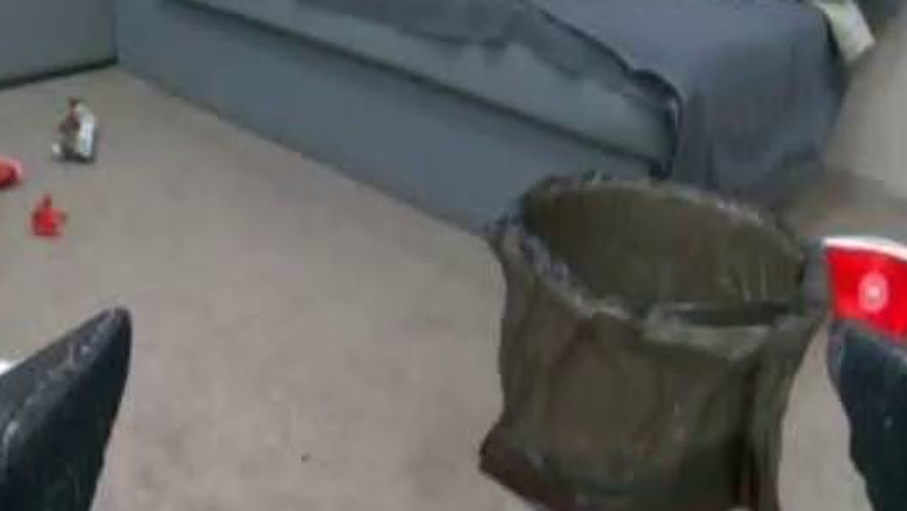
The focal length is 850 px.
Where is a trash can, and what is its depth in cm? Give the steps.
Position in the image: (670, 482)
Opposite edges: (498, 422), (782, 431)
Apparent size = sqrt((782 - 498)^2 + (431 - 422)^2) = 284 px
Real size ≈ 20.1 cm
Distance from the camera = focal length * real size / apparent size = 850 * 20.1 / 284 = 60.2 cm
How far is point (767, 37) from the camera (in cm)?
118.6
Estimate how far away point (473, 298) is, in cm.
118.0
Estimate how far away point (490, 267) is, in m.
1.25
